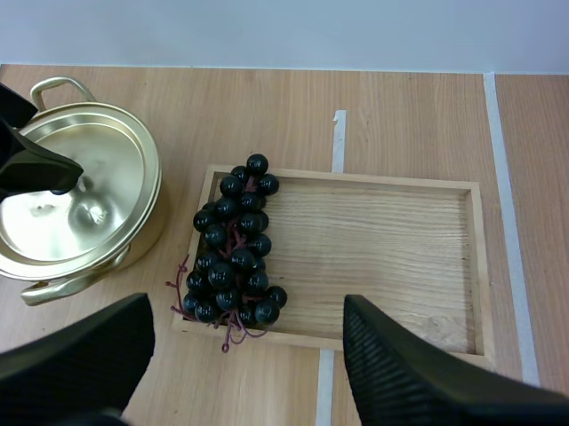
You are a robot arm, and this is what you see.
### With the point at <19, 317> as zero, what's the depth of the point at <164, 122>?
71 mm.

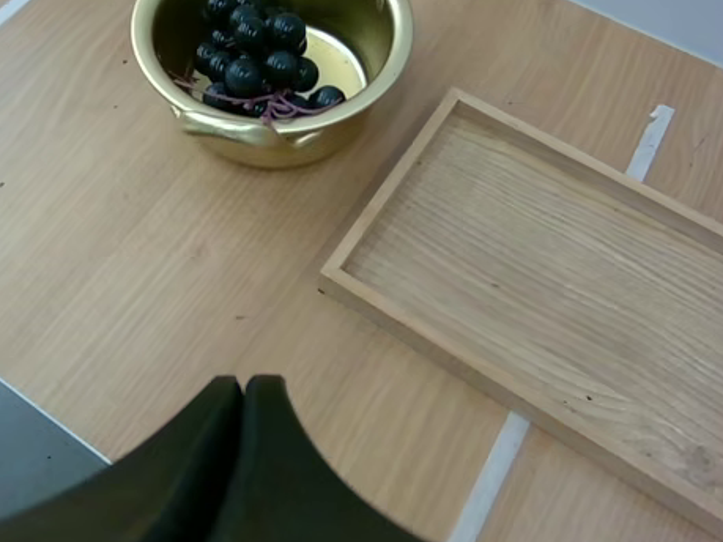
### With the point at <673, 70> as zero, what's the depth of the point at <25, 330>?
-116 mm.

